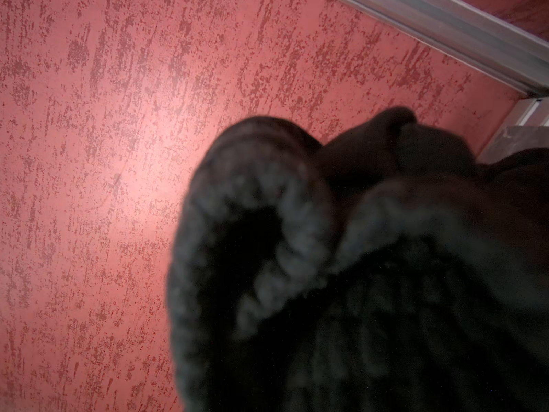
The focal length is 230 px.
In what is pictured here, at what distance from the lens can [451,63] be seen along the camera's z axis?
30.1 cm

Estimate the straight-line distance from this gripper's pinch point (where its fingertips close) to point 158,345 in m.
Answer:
0.498

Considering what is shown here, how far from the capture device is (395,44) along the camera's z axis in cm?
30.0

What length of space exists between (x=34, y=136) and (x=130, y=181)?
0.175 metres

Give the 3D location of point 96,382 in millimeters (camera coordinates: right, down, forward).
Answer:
(-417, 385, 521)

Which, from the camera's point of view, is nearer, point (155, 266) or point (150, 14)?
point (150, 14)

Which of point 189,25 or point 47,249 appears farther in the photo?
point 47,249

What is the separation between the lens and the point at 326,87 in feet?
1.043

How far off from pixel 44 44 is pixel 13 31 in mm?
53

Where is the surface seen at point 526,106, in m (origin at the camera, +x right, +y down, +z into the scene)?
(0.286, -0.107, 0.281)

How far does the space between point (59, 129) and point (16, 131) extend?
0.085 metres

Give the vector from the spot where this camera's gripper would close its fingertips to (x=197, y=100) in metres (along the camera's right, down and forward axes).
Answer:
(-0.107, -0.193, 0.234)

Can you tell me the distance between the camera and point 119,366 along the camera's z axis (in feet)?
1.636

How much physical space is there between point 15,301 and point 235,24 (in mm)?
676

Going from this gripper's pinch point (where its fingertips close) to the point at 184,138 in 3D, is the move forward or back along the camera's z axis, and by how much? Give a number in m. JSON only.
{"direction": "forward", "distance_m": 0.249}

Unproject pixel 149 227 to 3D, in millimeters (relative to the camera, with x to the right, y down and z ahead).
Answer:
(-219, 35, 390)

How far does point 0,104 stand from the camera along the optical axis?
34.6 cm

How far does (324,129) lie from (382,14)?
0.444 feet

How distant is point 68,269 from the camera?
0.426m

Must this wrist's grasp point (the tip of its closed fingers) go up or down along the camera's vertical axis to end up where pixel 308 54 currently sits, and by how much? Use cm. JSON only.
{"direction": "up", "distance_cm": 23.7}

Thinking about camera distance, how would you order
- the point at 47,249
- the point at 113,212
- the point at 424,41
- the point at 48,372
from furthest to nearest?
the point at 48,372 > the point at 47,249 > the point at 113,212 > the point at 424,41

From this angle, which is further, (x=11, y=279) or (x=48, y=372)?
(x=48, y=372)

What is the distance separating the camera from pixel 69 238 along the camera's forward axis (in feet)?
1.329

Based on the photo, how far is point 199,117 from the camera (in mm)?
335

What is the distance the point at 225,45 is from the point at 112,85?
0.591ft

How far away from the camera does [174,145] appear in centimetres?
34.8

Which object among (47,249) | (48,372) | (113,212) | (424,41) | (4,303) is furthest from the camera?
(48,372)
